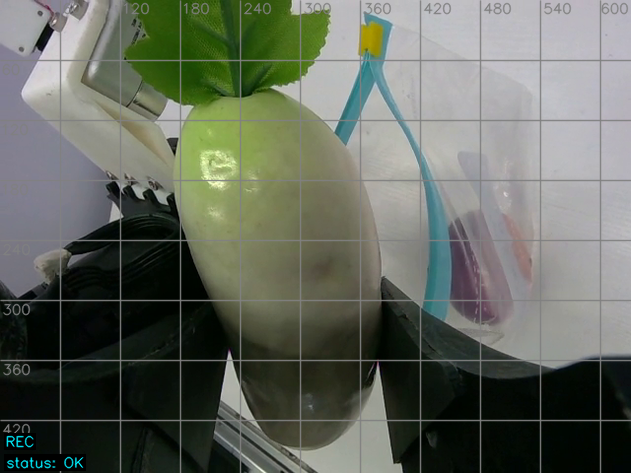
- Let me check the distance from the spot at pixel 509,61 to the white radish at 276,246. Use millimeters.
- ~293 mm
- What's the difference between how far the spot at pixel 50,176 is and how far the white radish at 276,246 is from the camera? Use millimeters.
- ~445 mm
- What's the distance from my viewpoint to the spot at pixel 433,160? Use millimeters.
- ~328 mm
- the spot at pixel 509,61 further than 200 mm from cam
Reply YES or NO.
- YES
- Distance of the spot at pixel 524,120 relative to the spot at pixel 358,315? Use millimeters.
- ~258 mm
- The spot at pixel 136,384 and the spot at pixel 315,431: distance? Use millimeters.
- ~77 mm
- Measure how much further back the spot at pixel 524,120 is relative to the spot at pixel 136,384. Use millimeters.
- ~225 mm
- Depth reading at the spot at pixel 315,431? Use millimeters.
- ~127 mm
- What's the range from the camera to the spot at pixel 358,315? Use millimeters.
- ~111 mm
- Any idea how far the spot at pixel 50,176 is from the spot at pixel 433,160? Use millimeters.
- ~517 mm
